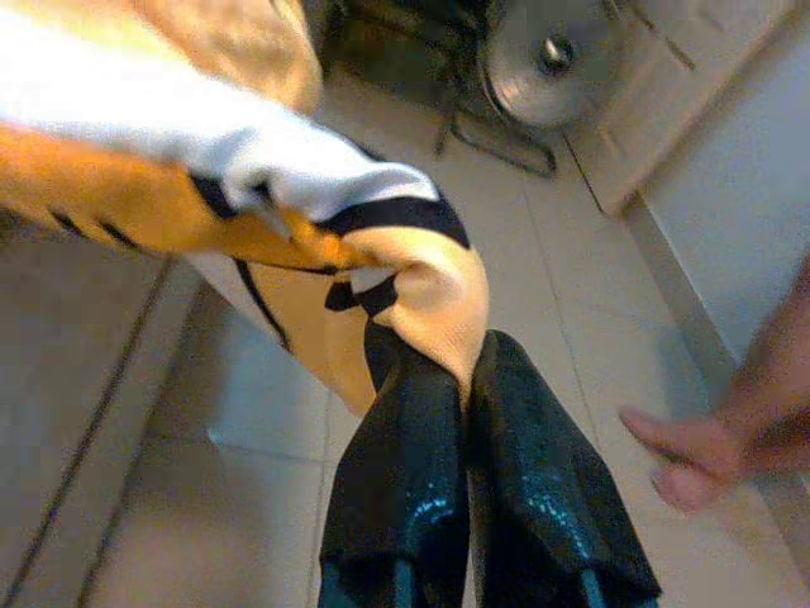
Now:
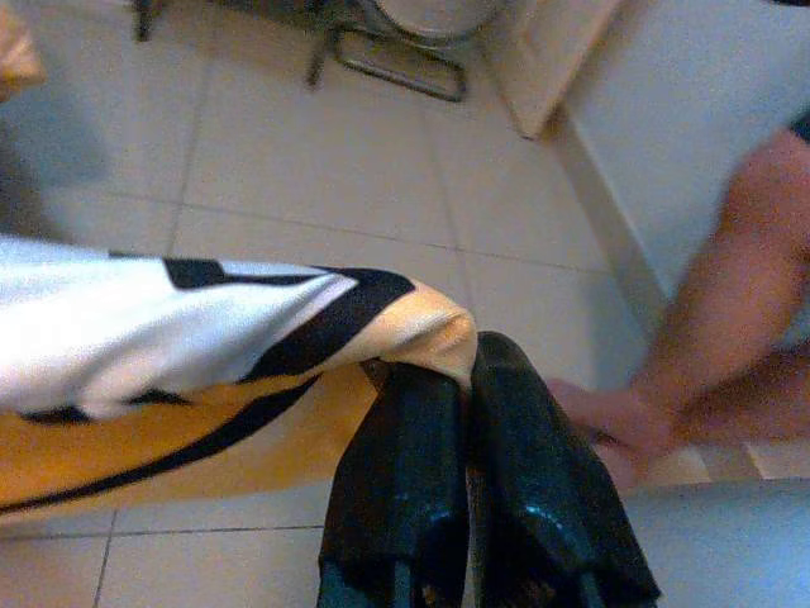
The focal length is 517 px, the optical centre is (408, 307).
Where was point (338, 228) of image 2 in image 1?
hidden
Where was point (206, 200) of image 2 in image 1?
hidden
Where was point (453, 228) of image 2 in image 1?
[548, 281]
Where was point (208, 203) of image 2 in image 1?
hidden
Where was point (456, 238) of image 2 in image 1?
[550, 289]
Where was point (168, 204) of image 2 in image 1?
hidden
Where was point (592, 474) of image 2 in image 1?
on the gripper
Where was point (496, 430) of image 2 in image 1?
on the gripper
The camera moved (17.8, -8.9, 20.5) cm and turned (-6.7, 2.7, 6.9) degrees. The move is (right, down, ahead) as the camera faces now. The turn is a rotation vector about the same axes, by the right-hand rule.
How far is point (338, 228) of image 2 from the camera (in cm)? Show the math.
Match in image 1: hidden, so can't triangulate
Depth by eye ≈ 96.8 cm
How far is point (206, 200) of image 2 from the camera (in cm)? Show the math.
Match in image 1: hidden, so can't triangulate
Depth by eye ≈ 89.6 cm
